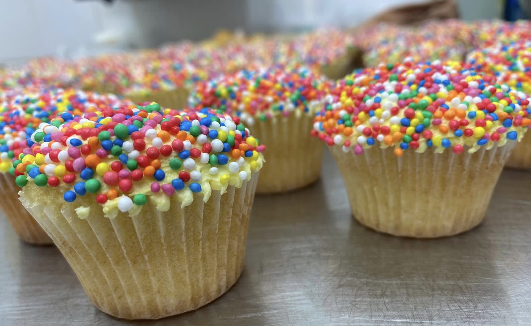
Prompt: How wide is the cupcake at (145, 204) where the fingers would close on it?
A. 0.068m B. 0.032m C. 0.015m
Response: A

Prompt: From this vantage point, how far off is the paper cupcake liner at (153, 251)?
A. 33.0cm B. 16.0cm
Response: B

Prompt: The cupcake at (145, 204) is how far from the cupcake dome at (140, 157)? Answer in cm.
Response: 1.3cm

